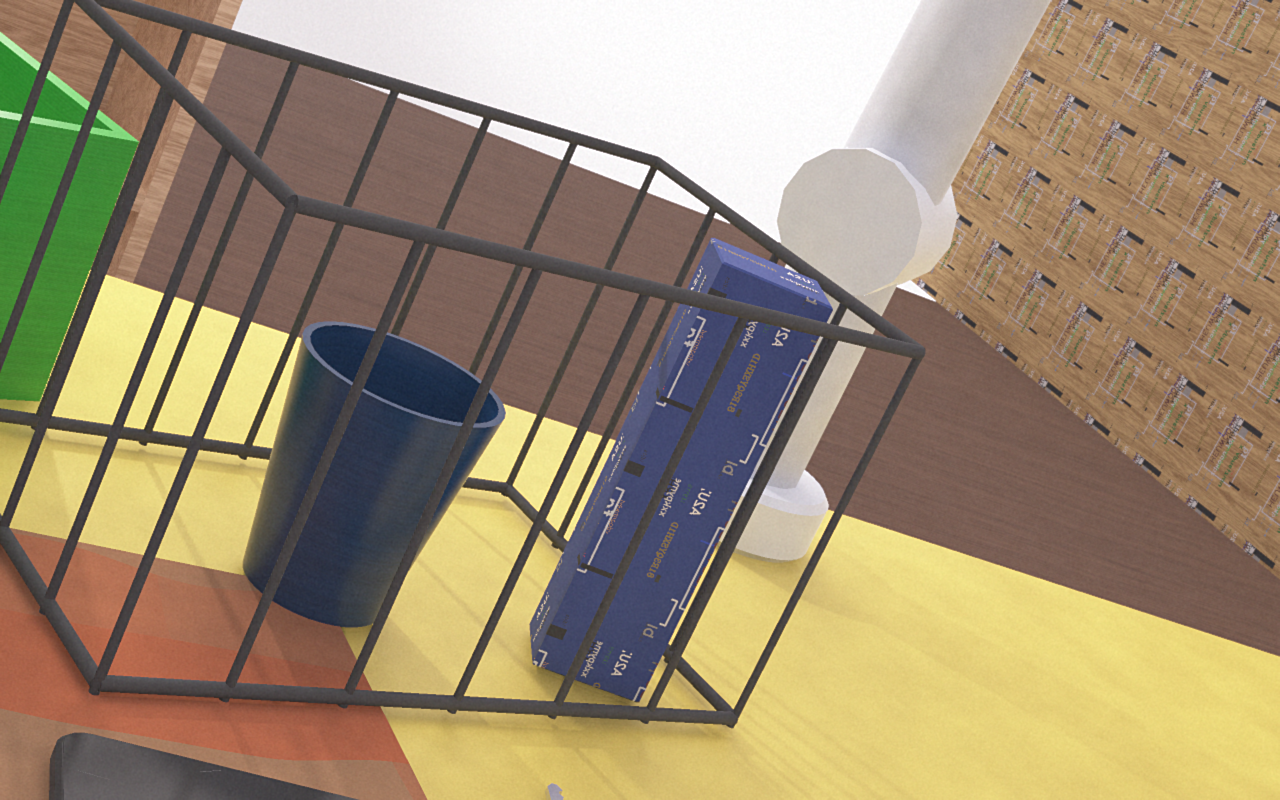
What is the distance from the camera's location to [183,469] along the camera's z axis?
65.4 centimetres

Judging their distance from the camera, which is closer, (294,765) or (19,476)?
(294,765)

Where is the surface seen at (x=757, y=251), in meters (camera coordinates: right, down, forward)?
(0.310, -0.391, 5.527)

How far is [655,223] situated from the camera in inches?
208.36

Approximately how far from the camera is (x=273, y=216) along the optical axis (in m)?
3.88

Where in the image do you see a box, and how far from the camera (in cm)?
(693, 483), 82.2 cm

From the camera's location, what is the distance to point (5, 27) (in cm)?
195.3

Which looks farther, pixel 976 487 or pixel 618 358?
pixel 976 487

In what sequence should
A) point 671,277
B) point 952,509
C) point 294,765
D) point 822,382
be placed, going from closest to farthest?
point 294,765
point 822,382
point 952,509
point 671,277

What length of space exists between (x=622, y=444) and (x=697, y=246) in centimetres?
12.8

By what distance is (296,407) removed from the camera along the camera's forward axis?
2.549 ft

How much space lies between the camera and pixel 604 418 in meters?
3.62

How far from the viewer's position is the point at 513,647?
0.85 meters

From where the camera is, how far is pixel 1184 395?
5067 mm

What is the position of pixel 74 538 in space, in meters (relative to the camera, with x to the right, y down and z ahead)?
(-0.189, 0.046, 0.702)

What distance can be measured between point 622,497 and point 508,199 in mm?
4051

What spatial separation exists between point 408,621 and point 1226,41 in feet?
15.65

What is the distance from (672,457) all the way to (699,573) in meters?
0.08
